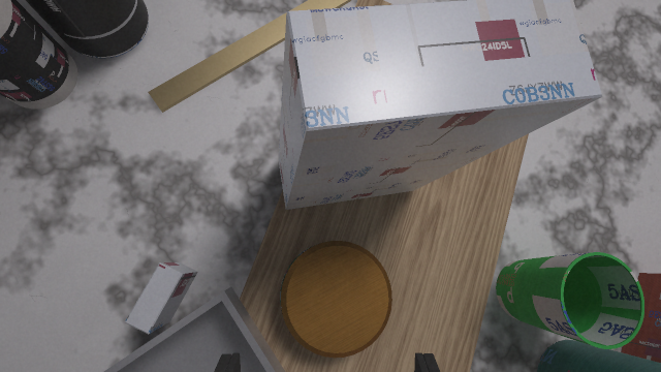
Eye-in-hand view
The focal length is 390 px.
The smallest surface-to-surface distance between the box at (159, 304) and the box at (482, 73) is 8.6 cm.
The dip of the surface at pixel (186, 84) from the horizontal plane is 0 deg.
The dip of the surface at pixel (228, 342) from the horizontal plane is 0 deg.
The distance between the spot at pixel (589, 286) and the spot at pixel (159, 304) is 32.1 cm.
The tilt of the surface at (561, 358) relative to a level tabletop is 90 deg.
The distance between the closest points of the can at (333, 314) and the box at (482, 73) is 3.3 cm.
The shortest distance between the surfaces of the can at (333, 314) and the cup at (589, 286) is 10.2 cm.
